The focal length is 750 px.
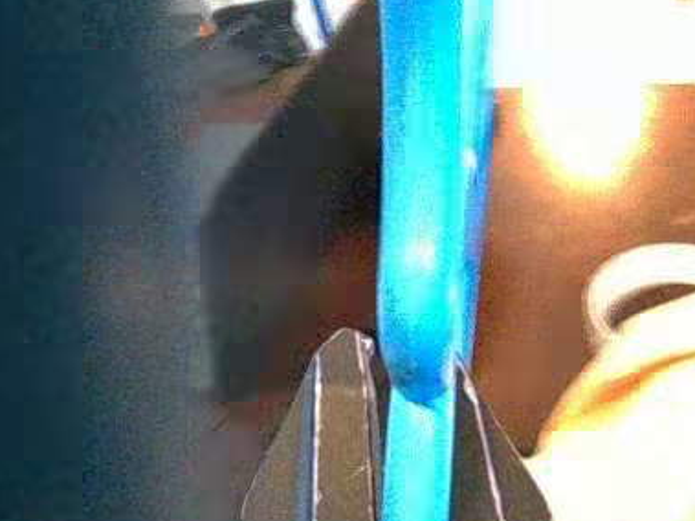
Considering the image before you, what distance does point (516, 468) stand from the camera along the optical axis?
0.08 metres

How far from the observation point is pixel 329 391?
0.09 meters

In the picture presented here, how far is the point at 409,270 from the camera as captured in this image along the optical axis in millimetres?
60

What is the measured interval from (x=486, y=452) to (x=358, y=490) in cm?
1.5

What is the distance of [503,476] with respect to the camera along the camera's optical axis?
0.256 feet

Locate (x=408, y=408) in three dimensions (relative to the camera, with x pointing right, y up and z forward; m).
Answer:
(0.005, -0.012, 0.063)

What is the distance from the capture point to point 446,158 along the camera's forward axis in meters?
0.06

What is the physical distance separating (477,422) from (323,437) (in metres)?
0.02

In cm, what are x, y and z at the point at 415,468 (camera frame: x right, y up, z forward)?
(0.6, -1.8, 6.3)

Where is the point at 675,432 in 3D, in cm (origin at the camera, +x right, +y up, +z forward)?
(9.1, -4.8, 21.0)

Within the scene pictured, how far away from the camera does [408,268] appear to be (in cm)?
6.0

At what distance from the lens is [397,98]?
0.199ft

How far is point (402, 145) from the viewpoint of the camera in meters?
0.06

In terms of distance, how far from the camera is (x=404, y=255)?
0.198ft
